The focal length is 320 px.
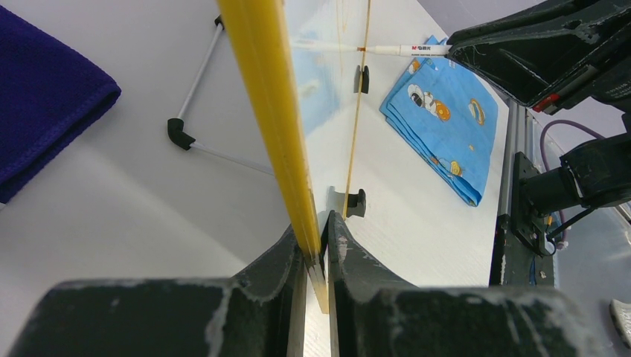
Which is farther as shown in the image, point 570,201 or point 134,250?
point 570,201

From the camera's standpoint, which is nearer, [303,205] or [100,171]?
[303,205]

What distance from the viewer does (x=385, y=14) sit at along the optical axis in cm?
51.0

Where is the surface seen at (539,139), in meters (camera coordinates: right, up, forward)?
(0.474, 0.087, 0.689)

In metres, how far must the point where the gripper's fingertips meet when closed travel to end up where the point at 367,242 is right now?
0.164

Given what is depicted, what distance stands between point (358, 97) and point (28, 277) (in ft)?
1.024

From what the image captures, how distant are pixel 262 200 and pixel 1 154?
15.3 cm

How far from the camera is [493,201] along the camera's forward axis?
467mm

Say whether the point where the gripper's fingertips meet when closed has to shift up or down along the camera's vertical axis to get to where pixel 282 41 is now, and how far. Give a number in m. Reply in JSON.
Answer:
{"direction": "up", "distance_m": 0.040}

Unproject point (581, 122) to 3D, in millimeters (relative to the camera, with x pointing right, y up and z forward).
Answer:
(579, 127, 706)

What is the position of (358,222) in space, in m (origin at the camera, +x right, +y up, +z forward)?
(0.036, -0.041, 0.304)

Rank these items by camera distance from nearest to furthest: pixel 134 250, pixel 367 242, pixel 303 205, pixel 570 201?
pixel 303 205
pixel 134 250
pixel 367 242
pixel 570 201

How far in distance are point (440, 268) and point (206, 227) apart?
24.9 centimetres

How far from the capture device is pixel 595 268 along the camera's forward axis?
58.2cm

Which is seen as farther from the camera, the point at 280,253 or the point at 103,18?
the point at 103,18

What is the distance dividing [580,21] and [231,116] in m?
0.263

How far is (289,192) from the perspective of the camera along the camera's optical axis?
76 millimetres

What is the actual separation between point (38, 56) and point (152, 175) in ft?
0.313

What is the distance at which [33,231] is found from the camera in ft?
0.563

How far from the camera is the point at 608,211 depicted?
2.506 feet

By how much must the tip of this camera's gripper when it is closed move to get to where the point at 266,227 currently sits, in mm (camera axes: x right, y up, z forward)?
(-40, -18, 100)

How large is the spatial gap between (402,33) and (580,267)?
1.632 feet

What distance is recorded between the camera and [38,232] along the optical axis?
17.3 centimetres

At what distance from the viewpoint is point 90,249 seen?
0.182 meters

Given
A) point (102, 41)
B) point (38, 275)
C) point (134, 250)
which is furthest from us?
point (102, 41)

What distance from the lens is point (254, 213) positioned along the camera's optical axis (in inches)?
9.79

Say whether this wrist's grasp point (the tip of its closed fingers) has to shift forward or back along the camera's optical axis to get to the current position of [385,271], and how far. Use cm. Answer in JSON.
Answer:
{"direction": "back", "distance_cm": 6.5}
